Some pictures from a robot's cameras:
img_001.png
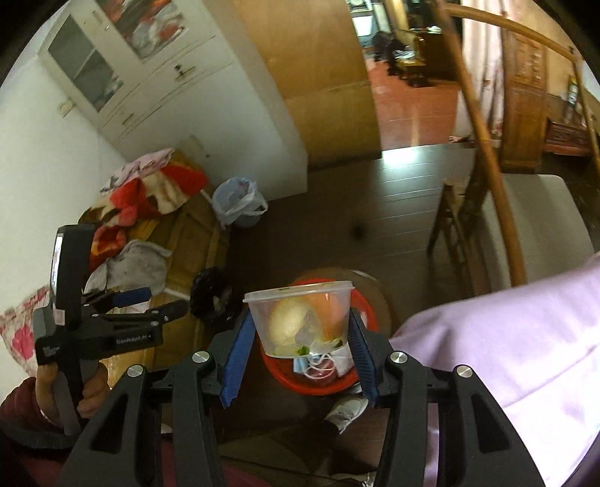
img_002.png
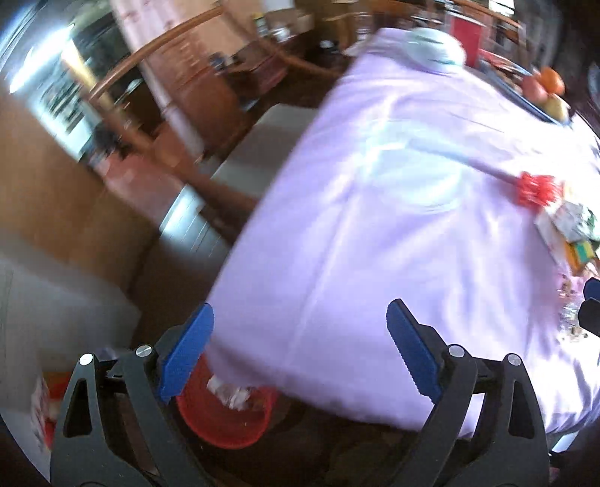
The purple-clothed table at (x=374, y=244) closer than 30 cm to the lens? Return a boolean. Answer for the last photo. true
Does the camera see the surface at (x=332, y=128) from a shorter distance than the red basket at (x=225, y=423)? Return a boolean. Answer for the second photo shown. true
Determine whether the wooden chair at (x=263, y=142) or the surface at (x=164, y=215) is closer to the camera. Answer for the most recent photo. the wooden chair at (x=263, y=142)
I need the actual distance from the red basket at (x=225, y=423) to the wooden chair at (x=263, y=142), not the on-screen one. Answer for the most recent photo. 76.5 cm
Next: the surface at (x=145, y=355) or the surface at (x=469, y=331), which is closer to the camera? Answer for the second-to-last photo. the surface at (x=469, y=331)
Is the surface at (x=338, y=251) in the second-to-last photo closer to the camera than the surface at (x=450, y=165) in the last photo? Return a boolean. false
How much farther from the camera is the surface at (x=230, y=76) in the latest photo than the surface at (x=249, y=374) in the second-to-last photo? 36.9 cm
